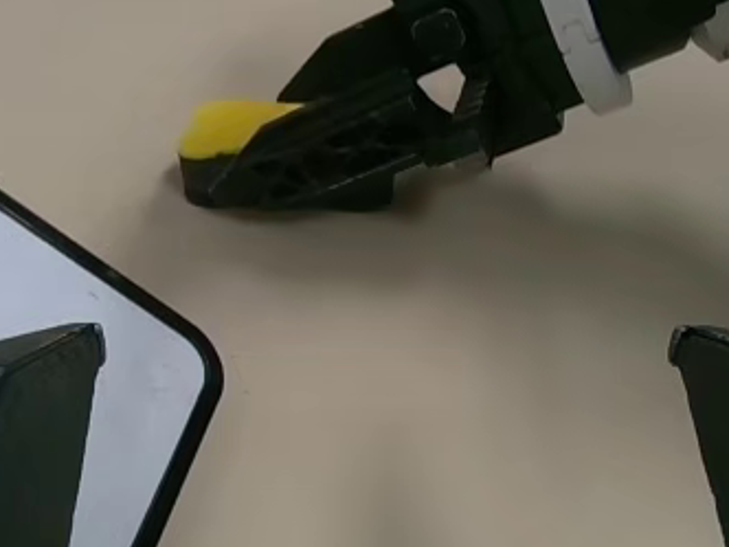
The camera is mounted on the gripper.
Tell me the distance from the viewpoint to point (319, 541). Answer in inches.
7.4

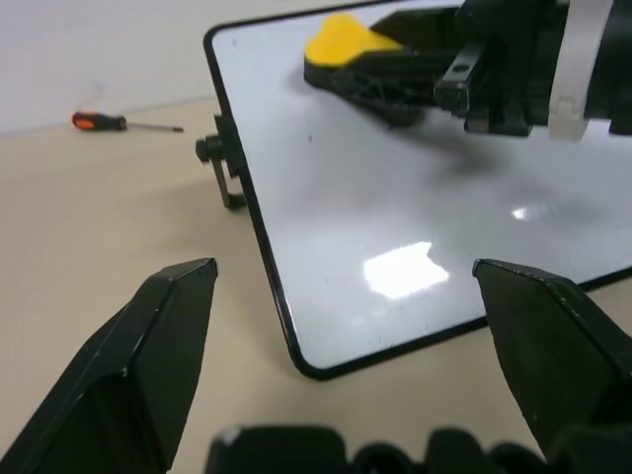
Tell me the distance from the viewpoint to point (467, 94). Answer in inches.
5.2

